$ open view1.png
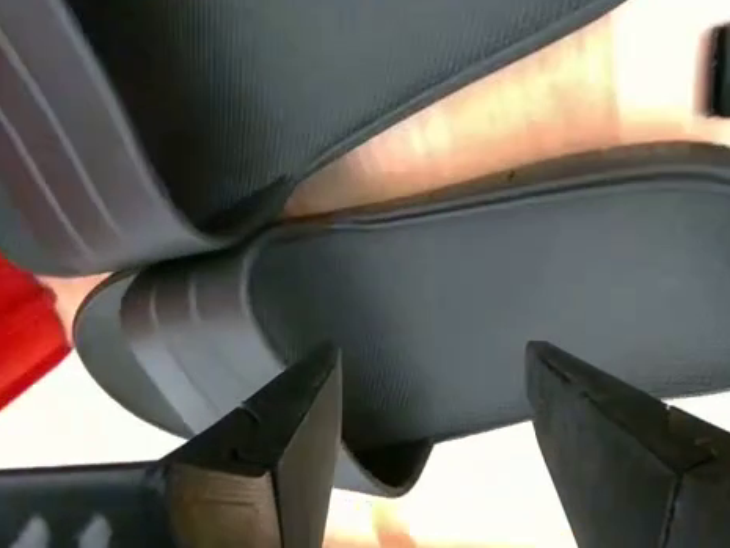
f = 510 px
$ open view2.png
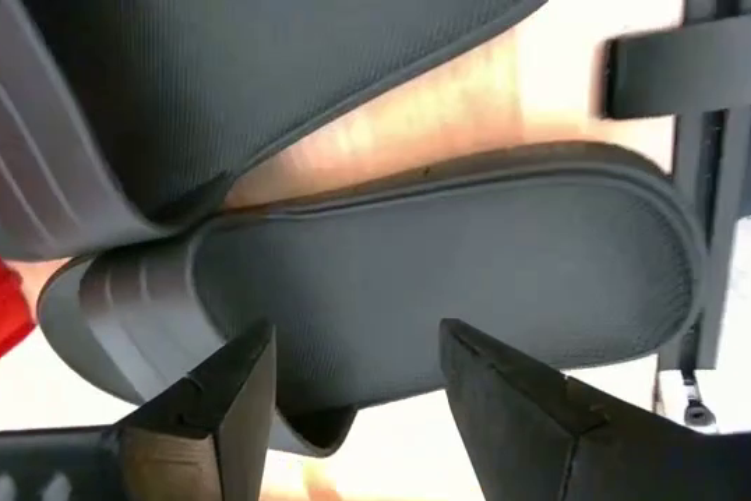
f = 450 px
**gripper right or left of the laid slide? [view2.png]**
Left

